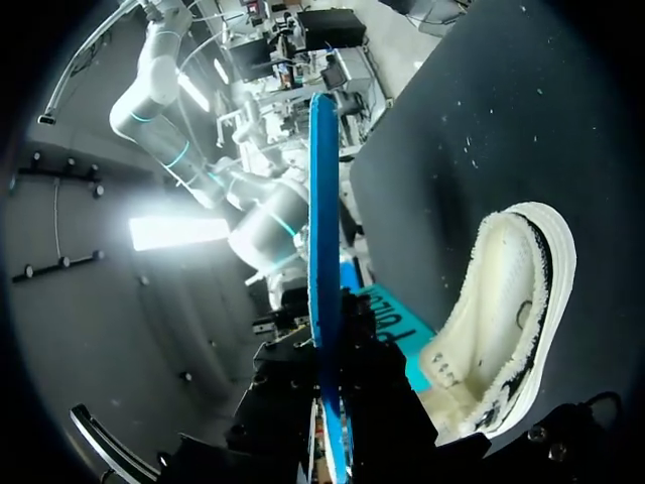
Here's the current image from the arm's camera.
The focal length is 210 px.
**Point [376, 291] and point [281, 168]: which one is nearer to the camera? Reply in plain English.**
Comparing point [376, 291] and point [281, 168], the smaller distance from the camera belongs to point [376, 291].

**Is point [381, 268] less than 16 in out from the lens?**
No.

**Give the depth of point [192, 228] relative to the camera. I need it in inches. Reply in plain English.**
Looking through the camera, point [192, 228] is about 86.6 in away.

**Give me the depth of point [391, 235]. I need it in inches. Reply in plain English.**
The estimated depth of point [391, 235] from the camera is 17.5 in.

**depth from camera for point [242, 244]
I need it in inches. Reply in plain English.**
The camera sees point [242, 244] at a depth of 14.1 in.

**So how far away from us is point [370, 243] in this picture, in inches? Reply in plain English.**
Relative to the camera, point [370, 243] sits at a depth of 25.9 in.

**How far from point [192, 228] is point [281, 168], in inches? Reply in plain English.**
Point [281, 168] and point [192, 228] are 61.6 in apart.

